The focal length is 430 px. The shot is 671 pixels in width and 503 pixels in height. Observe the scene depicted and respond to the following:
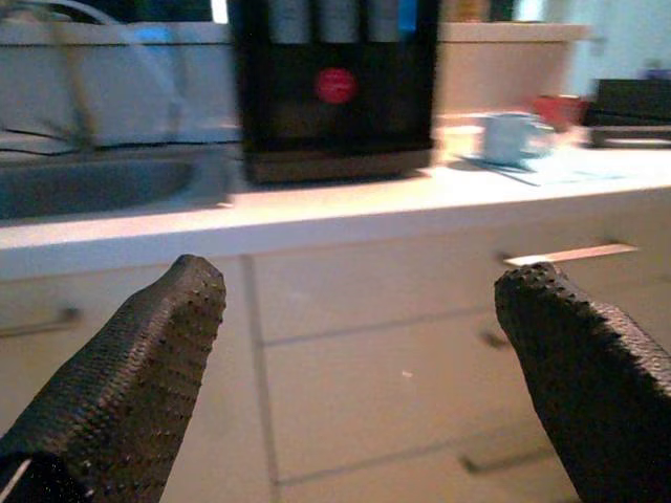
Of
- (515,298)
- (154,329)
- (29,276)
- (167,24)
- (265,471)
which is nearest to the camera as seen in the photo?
(154,329)

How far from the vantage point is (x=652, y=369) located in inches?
2.44

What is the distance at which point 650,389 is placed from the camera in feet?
0.20

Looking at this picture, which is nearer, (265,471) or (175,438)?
(175,438)

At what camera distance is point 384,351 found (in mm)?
533

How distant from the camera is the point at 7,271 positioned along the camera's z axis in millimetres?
391

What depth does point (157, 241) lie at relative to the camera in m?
0.41

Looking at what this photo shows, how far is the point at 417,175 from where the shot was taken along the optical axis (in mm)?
599

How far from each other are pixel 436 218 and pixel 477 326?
6.88 inches

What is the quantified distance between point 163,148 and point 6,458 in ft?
2.82

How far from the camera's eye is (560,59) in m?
0.95

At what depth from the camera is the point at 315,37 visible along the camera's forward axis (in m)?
0.52

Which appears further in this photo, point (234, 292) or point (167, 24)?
point (167, 24)

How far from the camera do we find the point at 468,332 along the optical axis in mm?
552

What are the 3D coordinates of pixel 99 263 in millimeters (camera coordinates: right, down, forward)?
(-230, 16, 407)

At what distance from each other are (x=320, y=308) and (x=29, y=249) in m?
0.29

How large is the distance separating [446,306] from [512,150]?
275 mm

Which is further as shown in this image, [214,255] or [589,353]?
[214,255]

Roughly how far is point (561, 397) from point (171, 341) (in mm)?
72

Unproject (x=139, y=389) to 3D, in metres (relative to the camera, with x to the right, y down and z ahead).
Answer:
(-0.029, 0.021, 0.063)

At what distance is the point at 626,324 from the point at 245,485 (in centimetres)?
62.7

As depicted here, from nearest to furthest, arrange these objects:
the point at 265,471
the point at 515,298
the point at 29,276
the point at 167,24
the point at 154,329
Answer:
the point at 154,329
the point at 515,298
the point at 29,276
the point at 265,471
the point at 167,24

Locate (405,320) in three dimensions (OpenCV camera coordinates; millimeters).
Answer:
(85, 91, 521)
